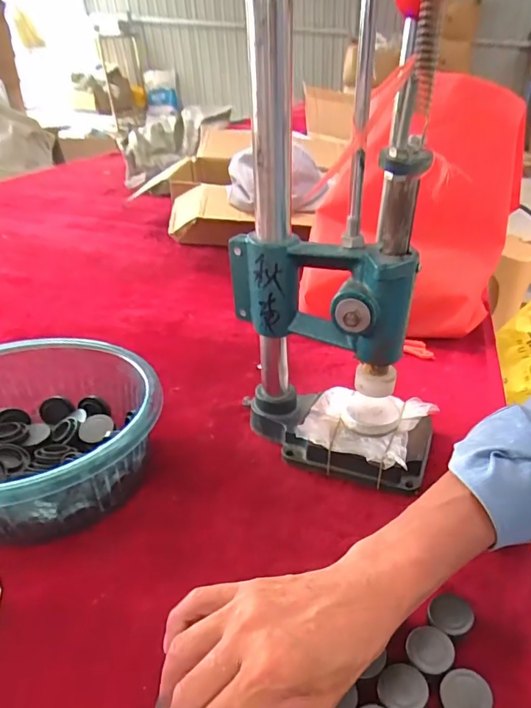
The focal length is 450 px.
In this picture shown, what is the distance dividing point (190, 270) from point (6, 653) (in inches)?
28.09

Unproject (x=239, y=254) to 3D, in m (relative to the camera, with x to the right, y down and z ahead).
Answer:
(-0.017, -0.078, 0.424)

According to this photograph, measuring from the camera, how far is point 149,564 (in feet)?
1.16

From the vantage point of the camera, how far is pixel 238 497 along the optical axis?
417 mm

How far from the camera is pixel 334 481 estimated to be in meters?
0.43

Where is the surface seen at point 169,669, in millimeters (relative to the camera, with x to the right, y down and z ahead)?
(-53, 177, 231)

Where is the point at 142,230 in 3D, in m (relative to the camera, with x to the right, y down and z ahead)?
(-0.255, -0.248, 1.130)

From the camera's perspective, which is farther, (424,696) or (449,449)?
(449,449)

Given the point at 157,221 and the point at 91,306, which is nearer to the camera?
the point at 91,306

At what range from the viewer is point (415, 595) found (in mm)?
239

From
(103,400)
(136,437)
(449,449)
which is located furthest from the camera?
(103,400)

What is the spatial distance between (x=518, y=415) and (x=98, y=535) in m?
0.35

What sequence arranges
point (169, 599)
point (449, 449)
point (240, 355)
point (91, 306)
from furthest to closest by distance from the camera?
point (91, 306) > point (240, 355) > point (449, 449) > point (169, 599)

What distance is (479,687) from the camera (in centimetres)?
23.7

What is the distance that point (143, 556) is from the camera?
35.8 cm

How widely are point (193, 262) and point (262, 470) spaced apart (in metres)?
0.60

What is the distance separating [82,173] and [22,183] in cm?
17.1

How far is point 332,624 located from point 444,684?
107 mm

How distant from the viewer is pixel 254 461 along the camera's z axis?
0.46 metres

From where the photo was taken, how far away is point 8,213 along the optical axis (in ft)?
3.95

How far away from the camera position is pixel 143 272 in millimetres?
908

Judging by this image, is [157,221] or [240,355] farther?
[157,221]

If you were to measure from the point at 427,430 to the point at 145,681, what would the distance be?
0.34 meters
